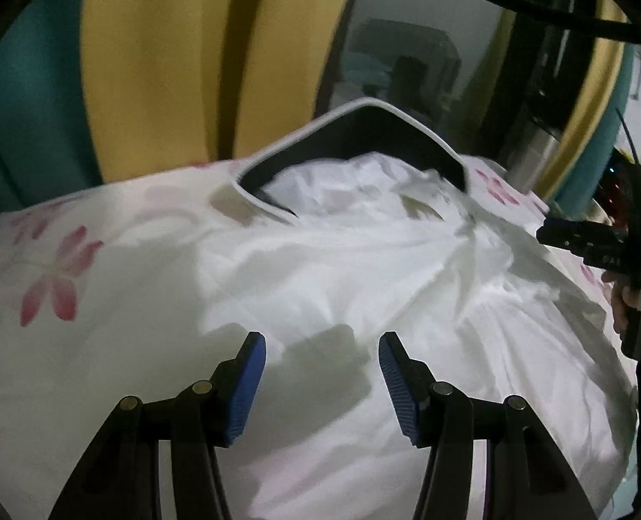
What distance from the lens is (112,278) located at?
14.7 cm

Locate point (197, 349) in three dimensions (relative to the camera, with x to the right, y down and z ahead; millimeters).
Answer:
(-69, 49, 128)

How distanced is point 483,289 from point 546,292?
10.9 centimetres

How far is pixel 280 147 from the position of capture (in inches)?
7.22

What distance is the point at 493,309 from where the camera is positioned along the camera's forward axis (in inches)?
7.21

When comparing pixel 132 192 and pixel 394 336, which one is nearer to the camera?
pixel 394 336

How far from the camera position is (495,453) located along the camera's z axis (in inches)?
1.89

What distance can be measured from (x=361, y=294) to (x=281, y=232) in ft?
0.233

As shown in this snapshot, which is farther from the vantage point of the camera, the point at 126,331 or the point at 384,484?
the point at 126,331

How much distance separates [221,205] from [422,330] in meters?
0.196

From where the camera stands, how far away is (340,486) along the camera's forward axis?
0.294ft

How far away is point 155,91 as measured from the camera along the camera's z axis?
6.48 inches

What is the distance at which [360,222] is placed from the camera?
206 mm

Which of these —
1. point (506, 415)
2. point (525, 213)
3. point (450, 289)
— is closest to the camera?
point (506, 415)

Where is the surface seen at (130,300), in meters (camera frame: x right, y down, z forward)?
(-0.126, 0.026, 0.139)

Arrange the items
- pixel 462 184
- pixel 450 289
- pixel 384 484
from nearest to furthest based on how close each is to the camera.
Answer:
pixel 384 484, pixel 450 289, pixel 462 184

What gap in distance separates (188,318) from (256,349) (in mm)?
65

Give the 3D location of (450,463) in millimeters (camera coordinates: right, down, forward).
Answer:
(31, 48, 42)

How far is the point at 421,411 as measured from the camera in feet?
0.213

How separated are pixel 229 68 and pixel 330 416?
0.956 feet

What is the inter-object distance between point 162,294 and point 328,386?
117mm

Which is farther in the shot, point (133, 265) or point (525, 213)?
point (525, 213)

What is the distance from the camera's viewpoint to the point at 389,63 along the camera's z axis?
1.656 feet
